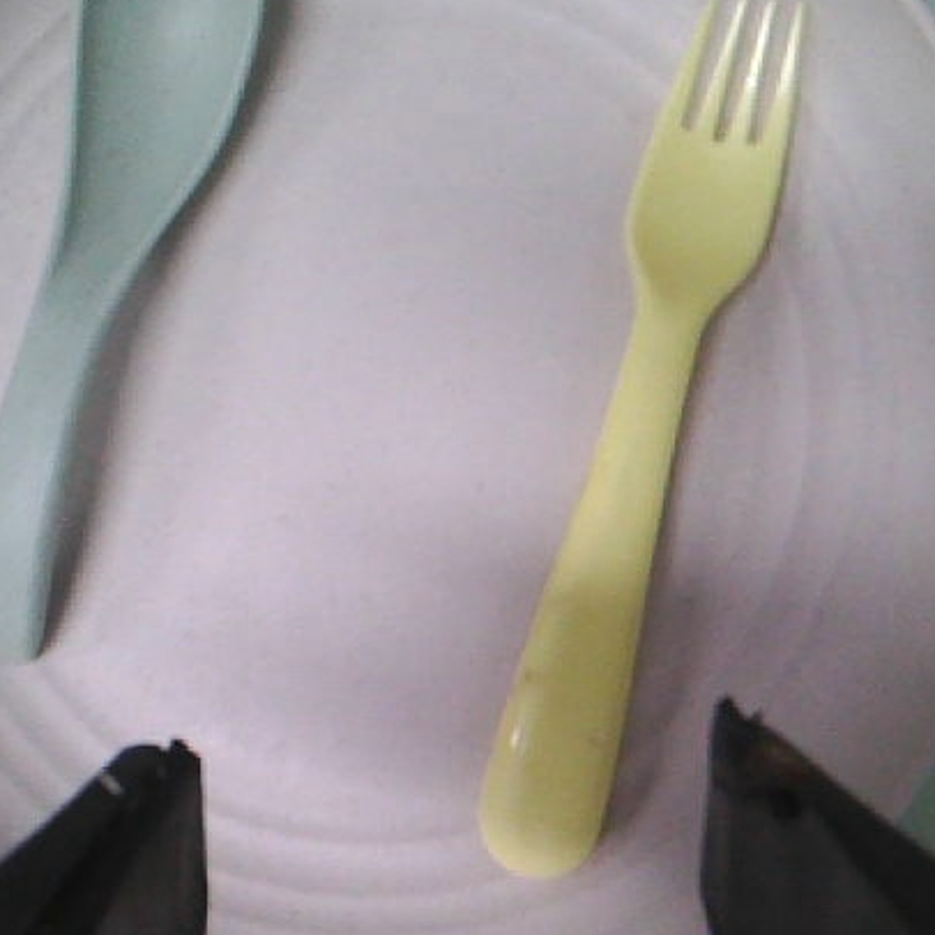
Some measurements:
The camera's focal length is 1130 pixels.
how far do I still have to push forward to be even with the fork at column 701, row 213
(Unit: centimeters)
12.0 centimetres.

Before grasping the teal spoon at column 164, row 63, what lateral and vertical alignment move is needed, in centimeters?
5.3 centimetres left; 7.4 centimetres up.

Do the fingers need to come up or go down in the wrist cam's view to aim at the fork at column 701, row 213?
Up.

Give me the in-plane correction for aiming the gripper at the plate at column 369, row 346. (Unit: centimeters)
1.5 centimetres left; 2.3 centimetres up.

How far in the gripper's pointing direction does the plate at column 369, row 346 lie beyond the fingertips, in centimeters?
12.0 centimetres.

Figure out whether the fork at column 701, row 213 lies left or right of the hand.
Right.

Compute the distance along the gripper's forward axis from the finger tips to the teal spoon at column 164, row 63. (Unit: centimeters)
13.1 centimetres.

